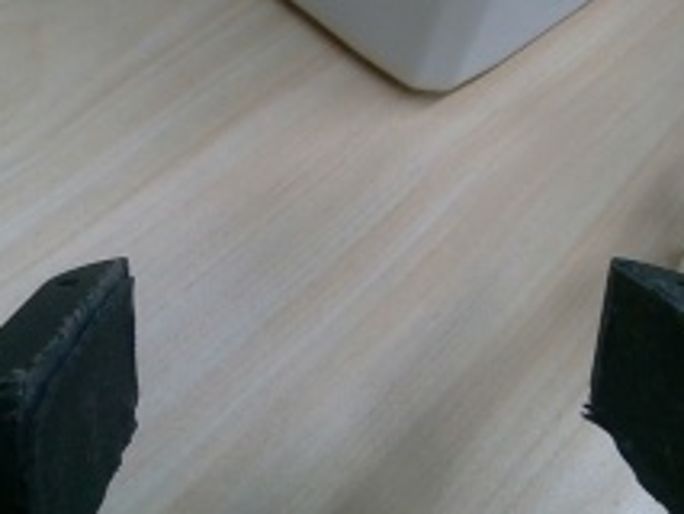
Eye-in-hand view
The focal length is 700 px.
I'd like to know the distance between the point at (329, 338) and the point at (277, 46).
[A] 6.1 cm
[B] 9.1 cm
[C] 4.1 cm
B

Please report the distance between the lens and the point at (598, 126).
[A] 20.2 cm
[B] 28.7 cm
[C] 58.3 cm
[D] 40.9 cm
A

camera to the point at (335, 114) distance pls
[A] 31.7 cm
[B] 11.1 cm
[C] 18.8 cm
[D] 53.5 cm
C

